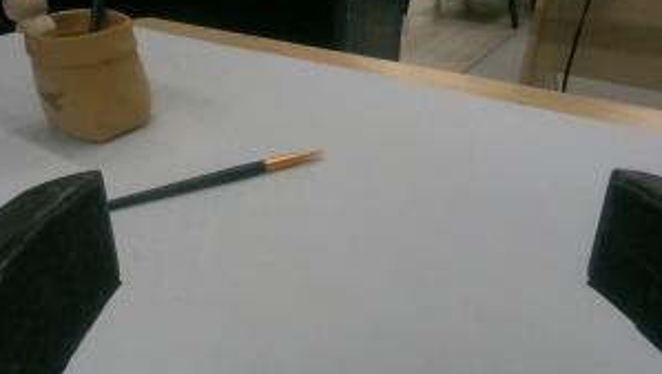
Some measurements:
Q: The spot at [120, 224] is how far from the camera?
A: 266 millimeters
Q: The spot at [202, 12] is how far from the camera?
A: 1496 millimeters
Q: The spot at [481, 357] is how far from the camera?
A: 190 millimeters
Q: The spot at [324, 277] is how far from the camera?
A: 230 millimeters
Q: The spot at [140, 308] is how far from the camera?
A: 213 millimeters
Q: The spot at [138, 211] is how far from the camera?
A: 276 millimeters
